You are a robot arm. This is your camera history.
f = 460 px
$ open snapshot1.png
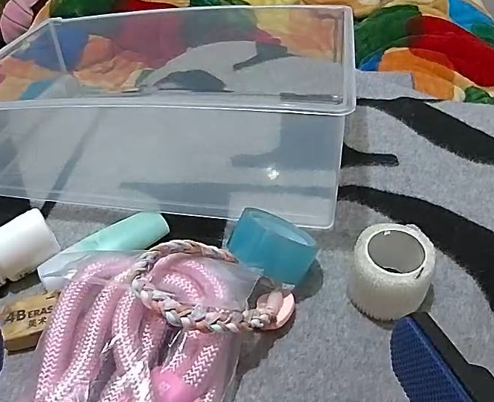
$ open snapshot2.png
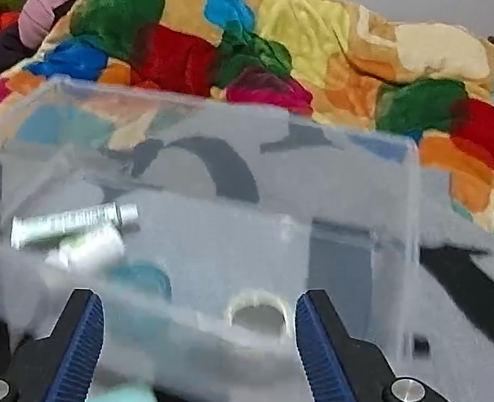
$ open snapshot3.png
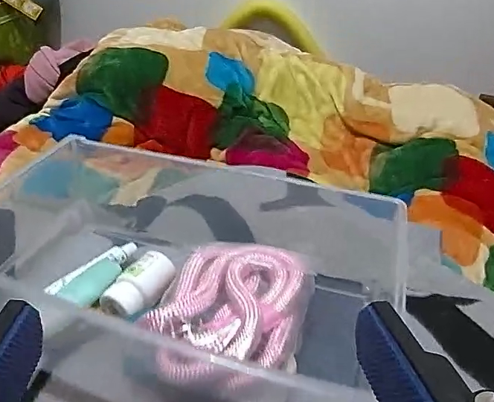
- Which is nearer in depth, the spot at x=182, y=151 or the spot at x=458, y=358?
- the spot at x=458, y=358
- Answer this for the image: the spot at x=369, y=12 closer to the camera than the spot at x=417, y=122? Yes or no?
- no
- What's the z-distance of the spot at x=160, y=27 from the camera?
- 96.0 cm
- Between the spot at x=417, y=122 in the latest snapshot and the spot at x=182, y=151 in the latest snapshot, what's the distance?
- 41.1 cm
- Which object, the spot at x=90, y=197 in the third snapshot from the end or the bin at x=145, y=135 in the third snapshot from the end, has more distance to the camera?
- the spot at x=90, y=197 in the third snapshot from the end
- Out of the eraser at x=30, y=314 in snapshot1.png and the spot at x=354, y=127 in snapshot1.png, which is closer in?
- the eraser at x=30, y=314 in snapshot1.png
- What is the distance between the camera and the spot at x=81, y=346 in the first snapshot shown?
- 16.3 cm
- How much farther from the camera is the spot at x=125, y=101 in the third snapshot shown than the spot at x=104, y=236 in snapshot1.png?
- 50.6 cm
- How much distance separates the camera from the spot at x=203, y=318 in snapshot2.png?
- 16.2 cm
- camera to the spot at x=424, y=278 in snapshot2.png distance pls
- 27.3 cm
